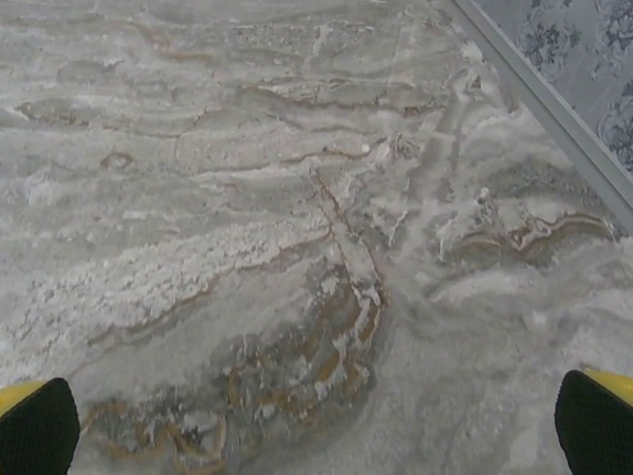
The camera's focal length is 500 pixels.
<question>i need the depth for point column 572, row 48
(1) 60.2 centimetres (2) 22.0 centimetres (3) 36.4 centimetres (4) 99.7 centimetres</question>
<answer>3</answer>
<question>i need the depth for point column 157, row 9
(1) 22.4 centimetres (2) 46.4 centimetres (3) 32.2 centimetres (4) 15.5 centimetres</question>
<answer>3</answer>
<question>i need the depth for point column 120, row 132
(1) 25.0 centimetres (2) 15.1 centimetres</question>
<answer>1</answer>
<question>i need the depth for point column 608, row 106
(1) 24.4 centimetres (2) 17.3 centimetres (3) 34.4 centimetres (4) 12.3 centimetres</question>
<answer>3</answer>
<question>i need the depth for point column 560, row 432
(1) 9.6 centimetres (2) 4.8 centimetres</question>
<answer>1</answer>
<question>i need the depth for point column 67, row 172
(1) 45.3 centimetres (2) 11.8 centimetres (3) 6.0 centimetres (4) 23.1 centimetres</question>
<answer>4</answer>
